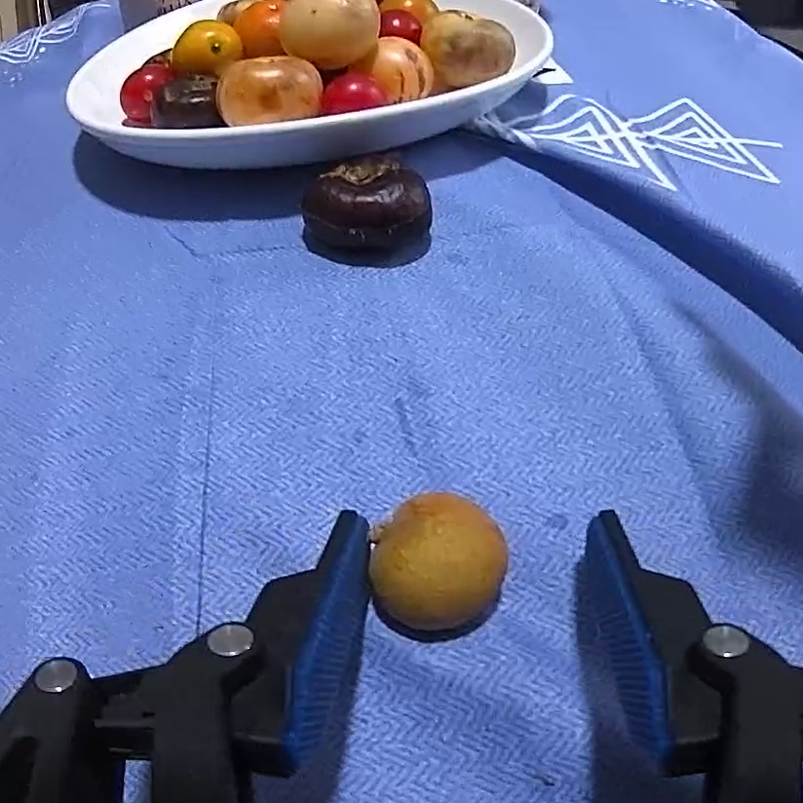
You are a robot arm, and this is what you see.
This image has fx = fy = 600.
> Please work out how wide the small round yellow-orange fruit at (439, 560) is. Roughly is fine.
In reality, the small round yellow-orange fruit at (439, 560) is 3 centimeters wide.
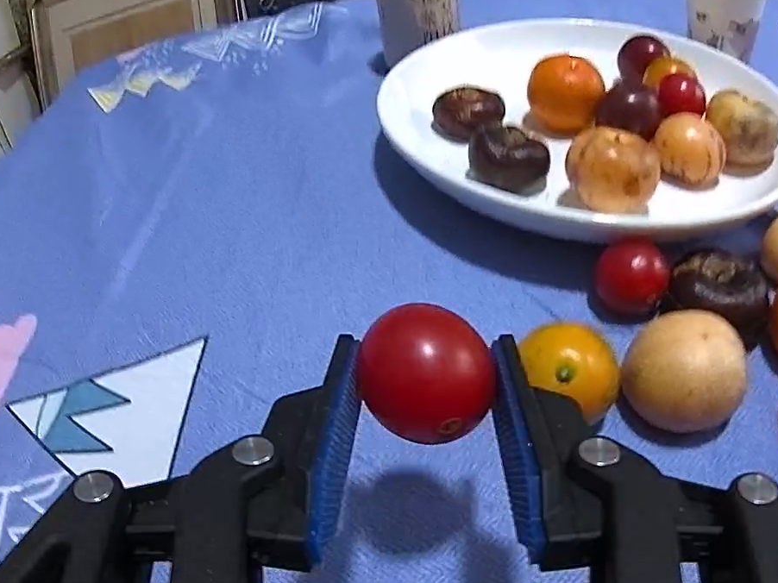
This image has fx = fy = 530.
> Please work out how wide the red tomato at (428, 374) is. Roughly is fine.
In reality, the red tomato at (428, 374) is 3 centimeters wide.
